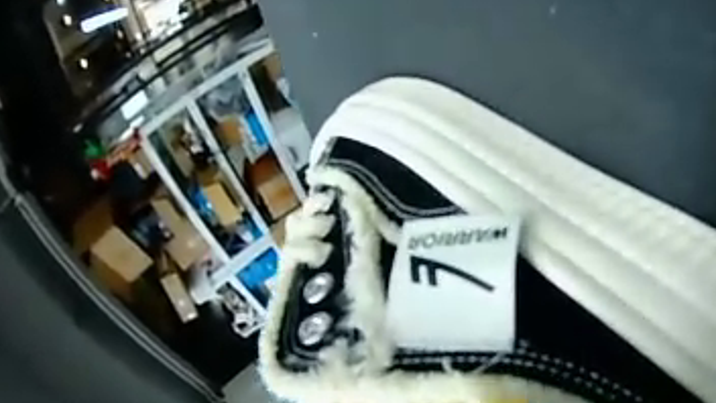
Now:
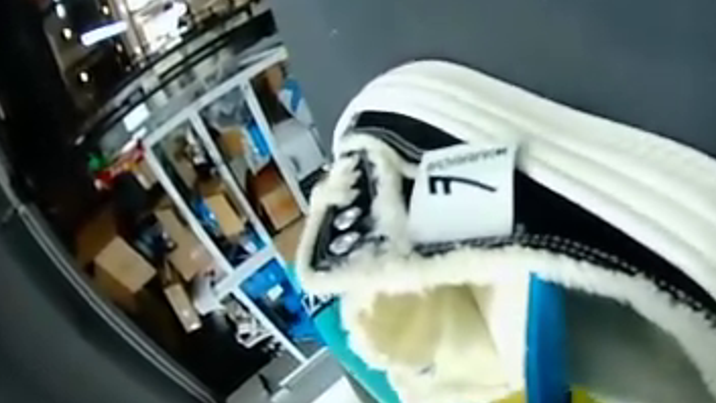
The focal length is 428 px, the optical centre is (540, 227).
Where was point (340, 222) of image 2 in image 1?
[310, 293]
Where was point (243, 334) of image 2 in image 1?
[239, 324]
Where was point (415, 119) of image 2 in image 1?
[398, 161]
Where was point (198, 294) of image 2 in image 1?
[194, 283]
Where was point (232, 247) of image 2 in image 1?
[229, 236]
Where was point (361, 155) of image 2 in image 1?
[335, 195]
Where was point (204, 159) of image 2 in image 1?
[201, 148]
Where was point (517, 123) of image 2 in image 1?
[520, 184]
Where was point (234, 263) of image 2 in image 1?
[231, 252]
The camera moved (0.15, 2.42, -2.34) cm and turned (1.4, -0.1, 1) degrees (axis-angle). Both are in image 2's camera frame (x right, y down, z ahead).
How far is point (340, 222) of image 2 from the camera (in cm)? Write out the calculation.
Match in image 1: (310, 293)
Lens distortion: too large to triangulate
Depth ≈ 14.3 cm
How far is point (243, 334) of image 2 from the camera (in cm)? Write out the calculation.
Match in image 1: (239, 324)
Lens distortion: too large to triangulate
Depth ≈ 299.9 cm
